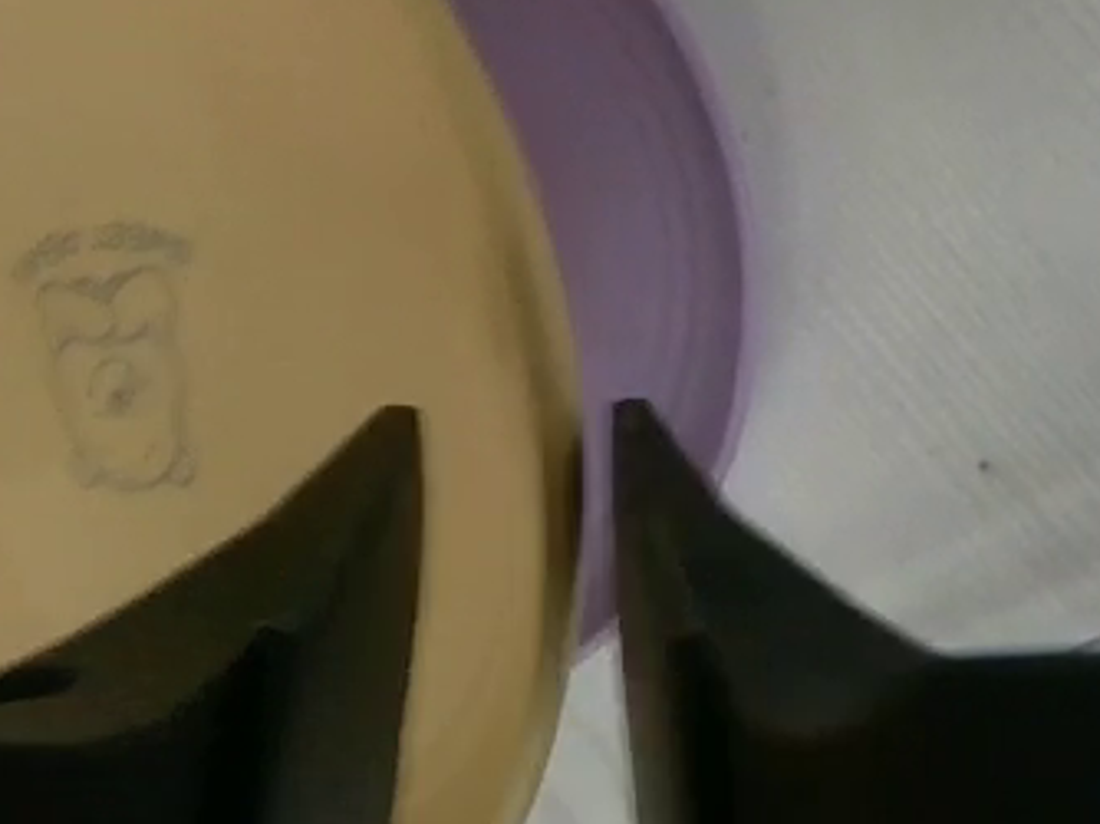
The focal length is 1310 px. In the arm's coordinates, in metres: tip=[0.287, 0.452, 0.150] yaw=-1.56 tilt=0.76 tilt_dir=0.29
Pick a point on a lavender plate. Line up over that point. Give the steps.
Lavender plate: pixel (640, 189)
Where the gripper would land: (551, 396)
Gap right in the image: about -0.007 m (as if seen from straight overhead; perspective puts the point's pixel right of the landing spot)
Gap up in the image: about 0.018 m
Image right, in the arm's axes = (cos(yaw), sin(yaw)) = (cos(-1.56), sin(-1.56)) = (0.011, -1.000)
Image up, in the arm's axes = (-sin(yaw), cos(yaw)) = (1.000, 0.011)
Move = gap right * image right + gap up * image up = -0.007 * (0.011, -1.000) + 0.018 * (1.000, 0.011) = (0.018, 0.007) m
Goal = tip + move = (0.287, 0.452) + (0.018, 0.007) = (0.305, 0.459) m
Length of the move = sqrt(0.018^2 + 0.007^2) = 0.019 m
Lined up to begin with (within 0.02 m)? 0.019 < 0.02, so yes
